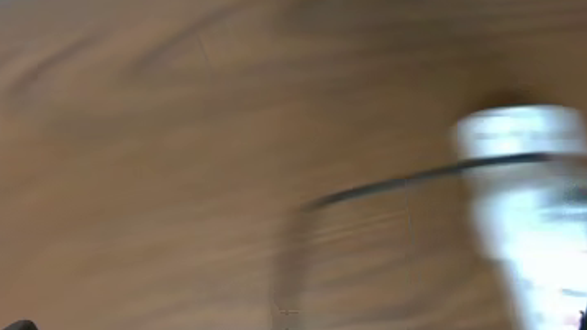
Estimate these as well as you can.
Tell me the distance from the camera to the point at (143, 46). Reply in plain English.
In camera coordinates, the point at (143, 46) has a depth of 17.4 inches.
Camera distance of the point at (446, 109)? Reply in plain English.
The estimated depth of the point at (446, 109) from the camera is 16.3 inches.
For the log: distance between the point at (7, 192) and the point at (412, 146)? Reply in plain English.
The direct distance between the point at (7, 192) and the point at (412, 146) works out to 12.7 inches.
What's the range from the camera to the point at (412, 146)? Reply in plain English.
The depth of the point at (412, 146) is 16.2 inches.
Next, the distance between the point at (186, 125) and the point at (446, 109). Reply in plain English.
A string stretched from the point at (186, 125) to the point at (446, 109) would measure 8.1 inches.
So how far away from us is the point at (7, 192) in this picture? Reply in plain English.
The camera sees the point at (7, 192) at a depth of 16.7 inches.
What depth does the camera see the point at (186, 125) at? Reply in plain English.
Relative to the camera, the point at (186, 125) sits at a depth of 16.8 inches.
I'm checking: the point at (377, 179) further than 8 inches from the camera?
yes
